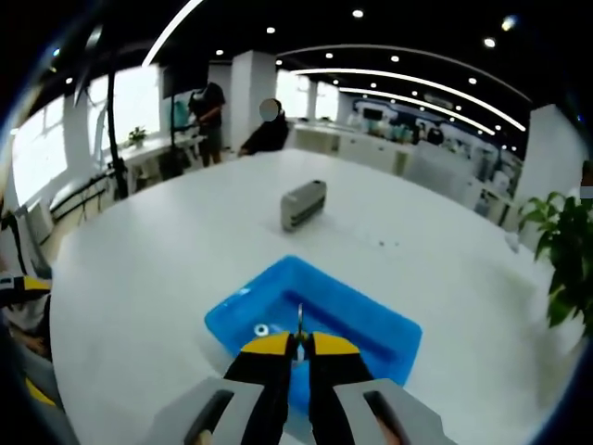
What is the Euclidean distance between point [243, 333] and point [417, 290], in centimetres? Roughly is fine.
25 centimetres

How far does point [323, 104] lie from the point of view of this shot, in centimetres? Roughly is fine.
494 centimetres

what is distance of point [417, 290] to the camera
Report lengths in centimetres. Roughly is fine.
26 centimetres

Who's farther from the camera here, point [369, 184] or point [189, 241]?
point [369, 184]

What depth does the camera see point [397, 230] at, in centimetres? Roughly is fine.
39 centimetres

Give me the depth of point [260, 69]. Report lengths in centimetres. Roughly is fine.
261 centimetres

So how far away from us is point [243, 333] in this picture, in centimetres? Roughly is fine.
19 centimetres

